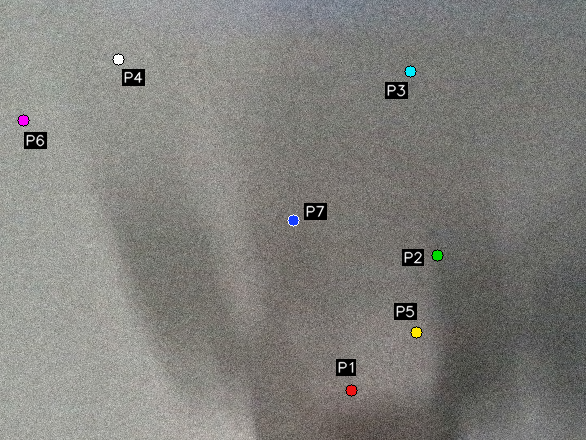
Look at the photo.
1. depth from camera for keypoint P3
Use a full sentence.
Measured from the camera, keypoint P3 is 5.5 in away.
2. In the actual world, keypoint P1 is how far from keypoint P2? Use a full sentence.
The Euclidean distance from keypoint P1 to keypoint P2 measures 1.6 in.
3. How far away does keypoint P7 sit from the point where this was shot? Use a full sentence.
Along the camera's viewing axis, keypoint P7 is 5.8 in out.
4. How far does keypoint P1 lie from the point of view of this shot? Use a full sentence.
The estimated depth of keypoint P1 from the camera is 6.0 in.
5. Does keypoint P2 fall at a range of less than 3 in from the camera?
No.
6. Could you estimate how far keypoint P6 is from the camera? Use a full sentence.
Keypoint P6 is at a depth of 6.1 in.
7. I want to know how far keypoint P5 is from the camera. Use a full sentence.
Keypoint P5 has a depth from the camera of 5.8 in.
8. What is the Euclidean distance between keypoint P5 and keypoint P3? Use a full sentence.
Keypoint P5 and keypoint P3 are 2.4 in apart.
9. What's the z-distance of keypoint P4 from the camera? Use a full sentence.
The estimated depth of keypoint P4 from the camera is 5.8 in.
